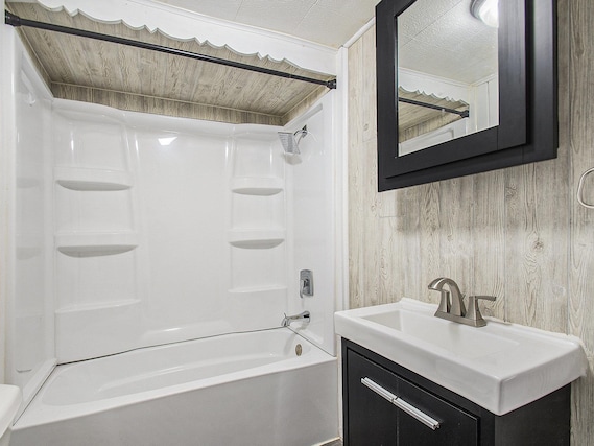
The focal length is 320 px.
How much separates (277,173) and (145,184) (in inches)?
39.5

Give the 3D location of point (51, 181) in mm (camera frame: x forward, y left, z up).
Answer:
(1958, 1525, 260)

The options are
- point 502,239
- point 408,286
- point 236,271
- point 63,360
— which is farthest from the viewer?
point 236,271

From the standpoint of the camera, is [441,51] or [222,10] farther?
[222,10]

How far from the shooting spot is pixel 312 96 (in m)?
2.30

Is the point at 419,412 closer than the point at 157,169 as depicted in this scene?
Yes

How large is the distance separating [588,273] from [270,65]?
1.77m

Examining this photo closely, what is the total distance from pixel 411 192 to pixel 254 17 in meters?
1.18

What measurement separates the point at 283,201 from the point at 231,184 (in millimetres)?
439

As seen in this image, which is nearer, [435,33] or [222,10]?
[435,33]

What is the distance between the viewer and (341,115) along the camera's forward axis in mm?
1957

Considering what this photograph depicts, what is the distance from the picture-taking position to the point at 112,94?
220 cm

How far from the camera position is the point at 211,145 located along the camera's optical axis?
97.4 inches

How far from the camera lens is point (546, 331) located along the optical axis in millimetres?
1017

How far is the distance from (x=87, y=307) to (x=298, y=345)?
1.41 m

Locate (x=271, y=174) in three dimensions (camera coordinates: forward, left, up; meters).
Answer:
(2.66, 0.21, 0.40)

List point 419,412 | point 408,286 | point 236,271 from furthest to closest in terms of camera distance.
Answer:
1. point 236,271
2. point 408,286
3. point 419,412

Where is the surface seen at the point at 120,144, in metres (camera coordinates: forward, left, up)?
(2.18, 1.21, 0.54)

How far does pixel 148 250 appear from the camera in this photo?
2252 mm

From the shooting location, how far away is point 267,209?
8.66 ft

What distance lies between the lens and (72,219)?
2.03 m

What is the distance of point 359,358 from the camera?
123 centimetres

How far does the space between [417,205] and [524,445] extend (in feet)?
2.94
